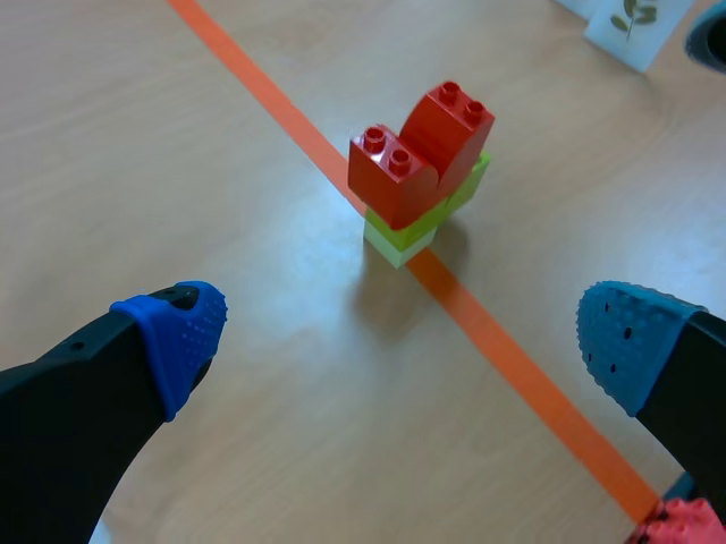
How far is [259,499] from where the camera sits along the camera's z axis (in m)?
0.212

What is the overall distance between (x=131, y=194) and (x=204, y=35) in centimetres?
14.9

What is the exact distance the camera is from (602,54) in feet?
1.149

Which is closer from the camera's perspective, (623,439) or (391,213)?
(391,213)

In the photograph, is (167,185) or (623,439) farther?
(167,185)

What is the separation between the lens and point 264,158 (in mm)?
294

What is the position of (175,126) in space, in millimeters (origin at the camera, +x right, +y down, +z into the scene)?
(-130, -105, 302)

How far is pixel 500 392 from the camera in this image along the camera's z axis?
239mm

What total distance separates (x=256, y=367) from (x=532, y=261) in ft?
0.570

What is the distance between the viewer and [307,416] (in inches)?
9.03

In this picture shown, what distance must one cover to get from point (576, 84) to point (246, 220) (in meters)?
0.266

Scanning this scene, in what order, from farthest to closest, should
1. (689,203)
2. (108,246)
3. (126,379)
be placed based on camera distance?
(689,203)
(108,246)
(126,379)

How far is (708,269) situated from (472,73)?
0.210 m

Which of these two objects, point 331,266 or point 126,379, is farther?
point 331,266

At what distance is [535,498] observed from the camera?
0.716 ft

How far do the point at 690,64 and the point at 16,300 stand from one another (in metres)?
0.499

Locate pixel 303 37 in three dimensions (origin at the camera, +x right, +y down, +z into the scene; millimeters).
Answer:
(-49, -188, 343)

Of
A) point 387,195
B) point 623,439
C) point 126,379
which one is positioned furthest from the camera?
point 623,439

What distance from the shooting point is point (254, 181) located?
28.6 cm

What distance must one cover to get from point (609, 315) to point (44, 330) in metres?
0.270

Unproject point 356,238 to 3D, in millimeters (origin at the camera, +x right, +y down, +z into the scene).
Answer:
(-6, -26, 273)

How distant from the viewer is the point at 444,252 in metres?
0.272

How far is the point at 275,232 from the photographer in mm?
272
